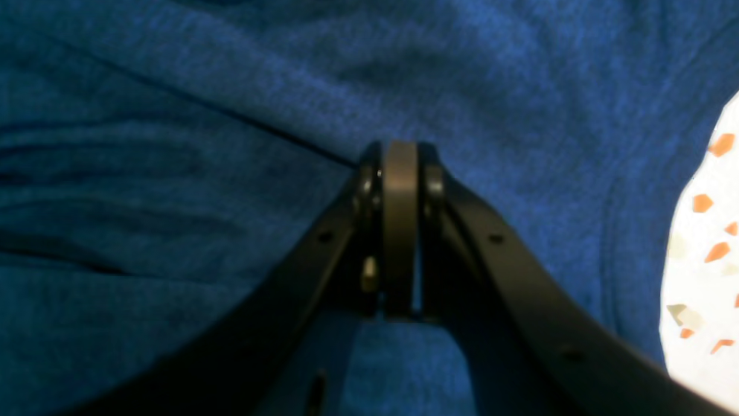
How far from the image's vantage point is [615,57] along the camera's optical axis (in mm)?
148

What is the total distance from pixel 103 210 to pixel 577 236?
182 millimetres

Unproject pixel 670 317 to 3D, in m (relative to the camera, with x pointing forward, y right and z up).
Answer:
(0.169, 0.135, -0.049)

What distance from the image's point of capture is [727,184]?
0.521 feet

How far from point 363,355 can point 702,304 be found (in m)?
0.152

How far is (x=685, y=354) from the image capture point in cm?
17.2

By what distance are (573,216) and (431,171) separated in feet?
0.302

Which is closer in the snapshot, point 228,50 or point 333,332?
point 333,332

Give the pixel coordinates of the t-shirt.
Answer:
(155, 126)

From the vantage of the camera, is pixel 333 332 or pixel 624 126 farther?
pixel 624 126

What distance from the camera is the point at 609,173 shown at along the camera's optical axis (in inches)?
6.12

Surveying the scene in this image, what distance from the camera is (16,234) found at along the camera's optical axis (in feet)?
0.530

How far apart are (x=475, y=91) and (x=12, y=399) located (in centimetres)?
21.2

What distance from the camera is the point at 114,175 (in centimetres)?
15.6

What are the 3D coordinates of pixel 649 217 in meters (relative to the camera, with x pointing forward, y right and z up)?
(0.159, 0.116, -0.004)

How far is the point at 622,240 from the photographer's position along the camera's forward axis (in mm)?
160

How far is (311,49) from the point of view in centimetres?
14.6

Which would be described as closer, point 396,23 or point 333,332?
point 333,332
